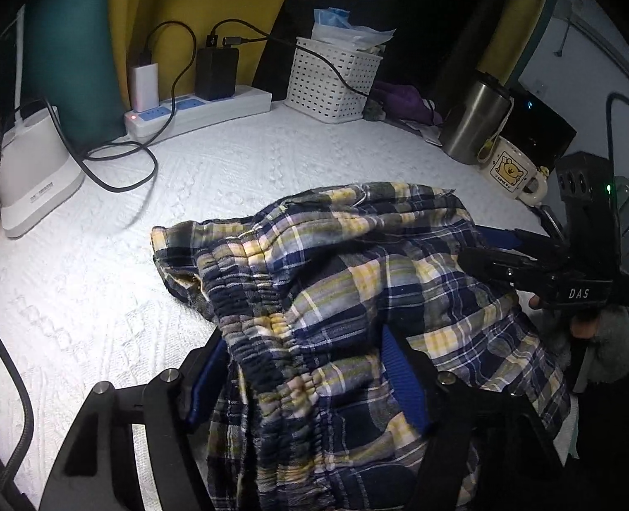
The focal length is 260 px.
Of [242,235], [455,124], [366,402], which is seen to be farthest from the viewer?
[455,124]

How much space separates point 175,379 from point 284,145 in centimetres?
24.2

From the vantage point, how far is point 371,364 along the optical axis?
10.1 cm

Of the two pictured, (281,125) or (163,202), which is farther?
(281,125)

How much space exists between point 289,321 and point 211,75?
0.926ft

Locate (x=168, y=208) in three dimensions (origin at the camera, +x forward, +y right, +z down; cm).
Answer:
(15.9, -10.5, -3.4)

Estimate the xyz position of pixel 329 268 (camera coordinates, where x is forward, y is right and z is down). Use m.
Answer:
(0.105, 0.006, 0.005)

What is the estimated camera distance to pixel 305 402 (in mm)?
82

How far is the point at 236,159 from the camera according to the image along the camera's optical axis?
0.706 feet

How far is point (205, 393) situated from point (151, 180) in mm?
180

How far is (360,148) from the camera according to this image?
289mm

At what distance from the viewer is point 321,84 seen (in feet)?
0.927

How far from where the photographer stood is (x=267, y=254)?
0.349 feet

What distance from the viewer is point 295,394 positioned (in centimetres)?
8.2

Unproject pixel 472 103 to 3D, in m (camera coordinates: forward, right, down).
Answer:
(0.291, 0.249, -0.240)

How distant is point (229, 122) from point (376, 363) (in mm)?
295

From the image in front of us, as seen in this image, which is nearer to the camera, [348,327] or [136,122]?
[348,327]

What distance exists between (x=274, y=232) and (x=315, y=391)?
0.067 metres

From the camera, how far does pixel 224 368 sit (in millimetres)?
89

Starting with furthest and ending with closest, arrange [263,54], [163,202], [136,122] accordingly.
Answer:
1. [263,54]
2. [136,122]
3. [163,202]

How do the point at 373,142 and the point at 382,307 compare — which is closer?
the point at 382,307

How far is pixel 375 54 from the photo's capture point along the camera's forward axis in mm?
265

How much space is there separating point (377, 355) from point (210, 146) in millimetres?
232
